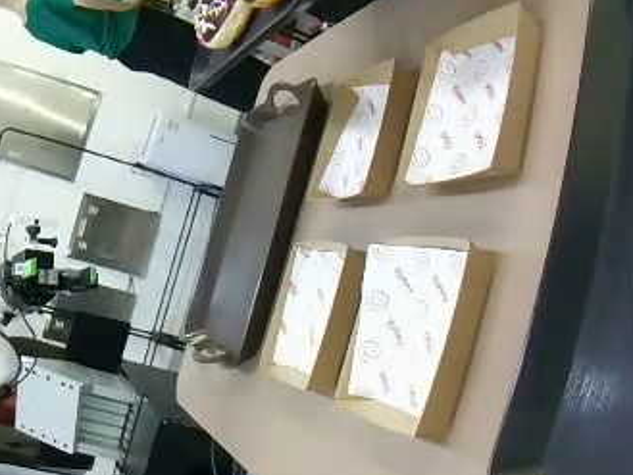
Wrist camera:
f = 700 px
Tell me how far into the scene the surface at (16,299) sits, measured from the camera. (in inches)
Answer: 39.0 in
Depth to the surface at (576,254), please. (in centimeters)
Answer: 40.7 cm
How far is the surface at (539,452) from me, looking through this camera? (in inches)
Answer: 15.2 in
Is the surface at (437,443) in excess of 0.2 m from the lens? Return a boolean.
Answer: True
